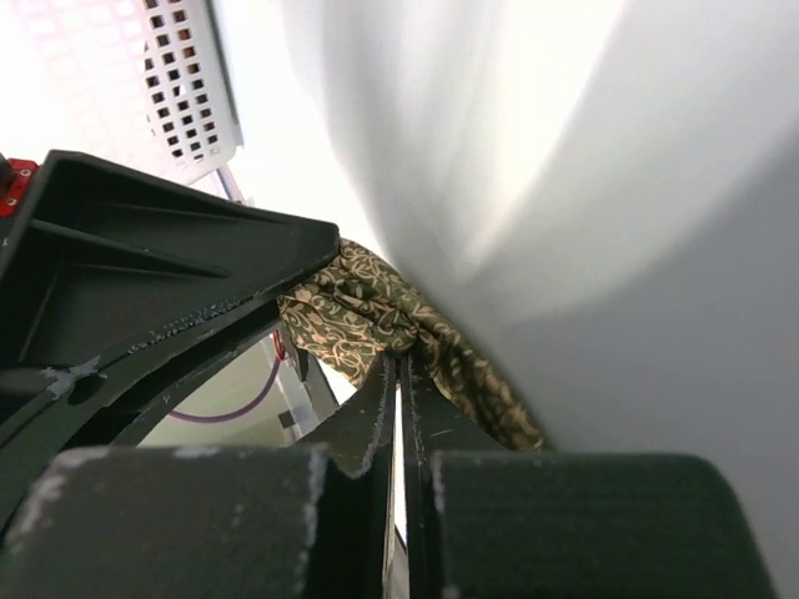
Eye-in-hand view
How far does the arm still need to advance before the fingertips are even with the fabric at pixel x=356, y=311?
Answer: 0.8 centimetres.
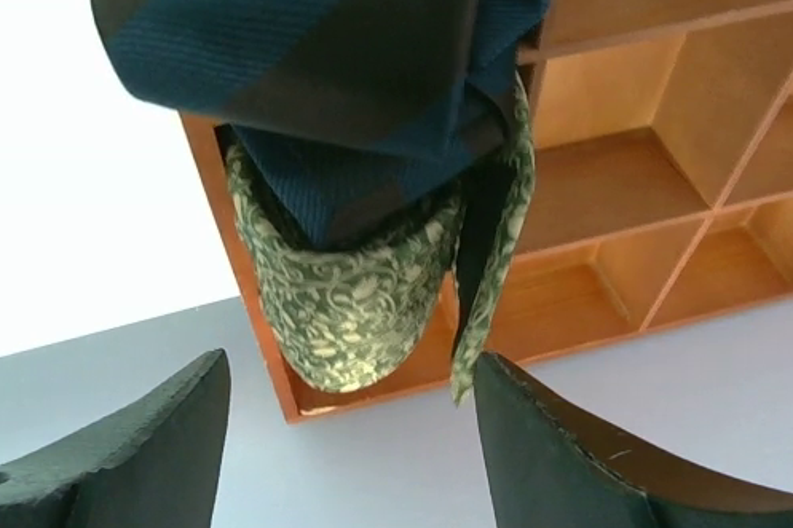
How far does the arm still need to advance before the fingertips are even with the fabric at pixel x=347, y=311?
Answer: 0.8 centimetres.
